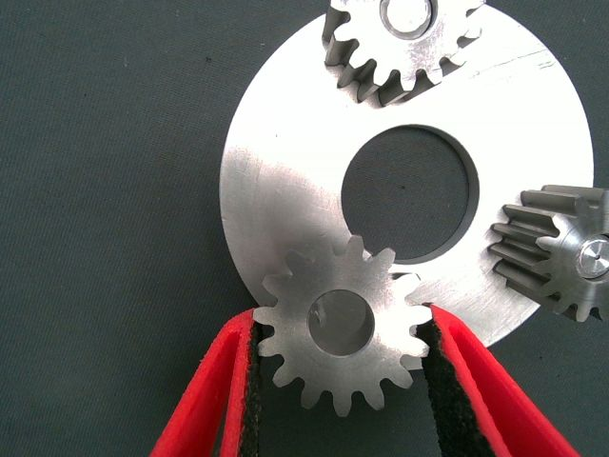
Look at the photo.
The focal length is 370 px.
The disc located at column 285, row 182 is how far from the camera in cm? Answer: around 13.3 cm
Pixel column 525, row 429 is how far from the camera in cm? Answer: around 6.3 cm
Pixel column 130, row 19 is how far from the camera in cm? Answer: around 13.2 cm
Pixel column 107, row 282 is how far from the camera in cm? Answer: around 14.7 cm
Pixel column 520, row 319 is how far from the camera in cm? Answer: around 14.4 cm
